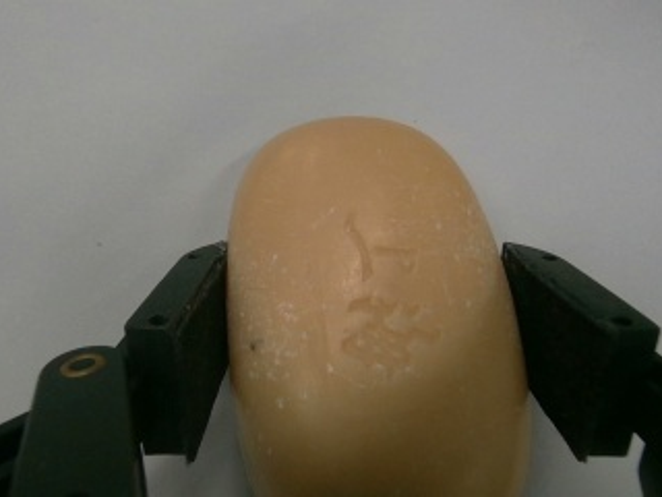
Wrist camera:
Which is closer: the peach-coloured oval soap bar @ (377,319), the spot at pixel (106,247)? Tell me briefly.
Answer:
It looks like the peach-coloured oval soap bar @ (377,319) is nearer.
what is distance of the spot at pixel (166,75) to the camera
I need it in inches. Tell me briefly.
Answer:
About 5.2 inches.
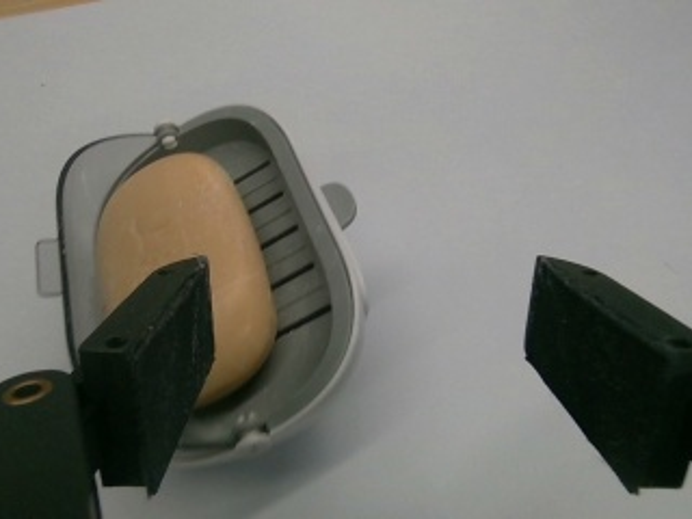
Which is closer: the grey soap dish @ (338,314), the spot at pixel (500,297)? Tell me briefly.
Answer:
It looks like the grey soap dish @ (338,314) is nearer.
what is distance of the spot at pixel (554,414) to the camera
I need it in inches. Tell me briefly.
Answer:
About 7.4 inches.
